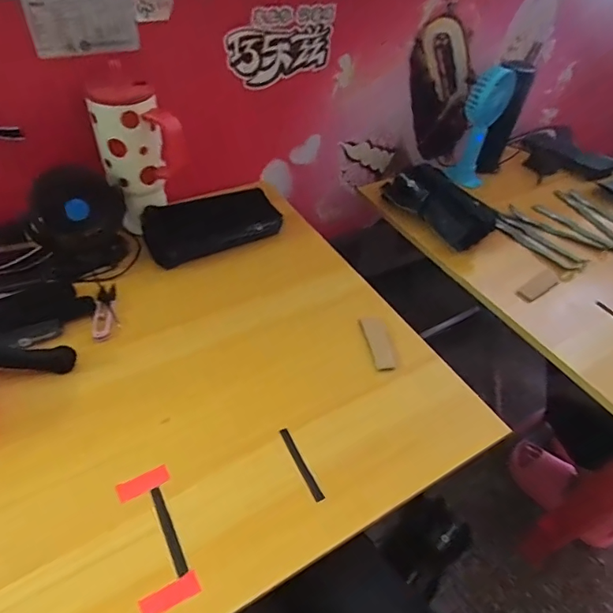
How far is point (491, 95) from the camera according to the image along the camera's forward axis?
81.2 centimetres

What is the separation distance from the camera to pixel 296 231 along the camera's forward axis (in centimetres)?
73.1

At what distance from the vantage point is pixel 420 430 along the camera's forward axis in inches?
22.67

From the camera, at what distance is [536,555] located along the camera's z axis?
3.355ft

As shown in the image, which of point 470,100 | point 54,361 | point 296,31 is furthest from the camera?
point 470,100

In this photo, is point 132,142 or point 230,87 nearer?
point 132,142

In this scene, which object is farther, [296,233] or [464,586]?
[464,586]

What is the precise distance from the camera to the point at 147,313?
61.1 centimetres

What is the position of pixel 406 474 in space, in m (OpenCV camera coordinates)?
(0.130, 0.218, 0.594)

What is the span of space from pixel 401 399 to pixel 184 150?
440mm

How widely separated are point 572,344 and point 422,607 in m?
0.73

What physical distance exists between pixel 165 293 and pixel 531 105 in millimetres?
1138

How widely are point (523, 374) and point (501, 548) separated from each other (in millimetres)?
415

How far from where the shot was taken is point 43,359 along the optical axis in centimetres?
51.3

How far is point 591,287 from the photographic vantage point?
82.9 cm

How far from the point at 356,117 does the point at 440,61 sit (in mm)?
181

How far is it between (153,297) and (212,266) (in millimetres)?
103

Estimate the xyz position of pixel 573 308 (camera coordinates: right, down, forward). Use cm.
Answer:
(51.3, 0.5, 88.2)

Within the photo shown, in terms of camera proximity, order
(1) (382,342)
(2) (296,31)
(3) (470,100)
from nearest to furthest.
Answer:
1. (1) (382,342)
2. (2) (296,31)
3. (3) (470,100)

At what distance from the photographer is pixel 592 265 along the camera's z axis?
2.758 feet

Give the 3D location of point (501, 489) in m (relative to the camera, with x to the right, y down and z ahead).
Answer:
(0.455, 0.428, 1.071)

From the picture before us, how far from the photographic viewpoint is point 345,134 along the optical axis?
0.90 metres

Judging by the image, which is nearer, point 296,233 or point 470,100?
point 296,233
